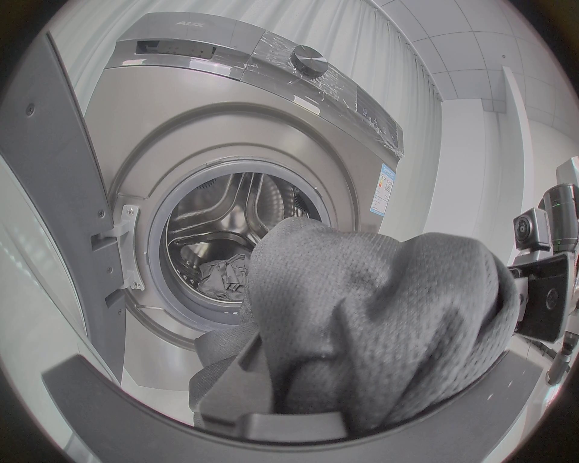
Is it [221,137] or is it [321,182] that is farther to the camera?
[321,182]

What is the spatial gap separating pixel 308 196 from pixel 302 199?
3.3 cm

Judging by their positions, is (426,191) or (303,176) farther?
(426,191)

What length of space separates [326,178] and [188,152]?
21.2 cm

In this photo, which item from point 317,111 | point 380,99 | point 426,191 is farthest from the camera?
point 426,191

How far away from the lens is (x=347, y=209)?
295mm

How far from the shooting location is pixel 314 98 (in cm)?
18.9

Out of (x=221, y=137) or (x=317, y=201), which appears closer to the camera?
(x=221, y=137)

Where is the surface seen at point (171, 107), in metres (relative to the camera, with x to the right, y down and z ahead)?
(-0.140, -0.148, 0.128)

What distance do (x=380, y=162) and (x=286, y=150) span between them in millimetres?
210

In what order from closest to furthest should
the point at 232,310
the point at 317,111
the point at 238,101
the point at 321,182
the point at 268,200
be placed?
the point at 238,101 → the point at 317,111 → the point at 321,182 → the point at 232,310 → the point at 268,200

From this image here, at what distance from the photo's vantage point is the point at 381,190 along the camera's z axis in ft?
1.024

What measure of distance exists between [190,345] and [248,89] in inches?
17.46

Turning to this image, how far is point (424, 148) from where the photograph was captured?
4.227 ft

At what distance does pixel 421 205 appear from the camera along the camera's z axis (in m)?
1.565

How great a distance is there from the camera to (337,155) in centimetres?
24.1

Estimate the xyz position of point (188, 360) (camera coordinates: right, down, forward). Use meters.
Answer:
(-0.219, 0.283, 0.242)

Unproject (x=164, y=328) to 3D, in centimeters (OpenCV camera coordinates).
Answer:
(-22.7, 17.9, 21.1)

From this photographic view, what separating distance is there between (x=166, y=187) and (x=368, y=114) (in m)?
0.350

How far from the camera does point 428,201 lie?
5.444ft

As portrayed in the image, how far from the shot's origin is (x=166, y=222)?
0.173 meters

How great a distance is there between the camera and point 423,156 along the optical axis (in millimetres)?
1320

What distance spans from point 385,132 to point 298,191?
234mm
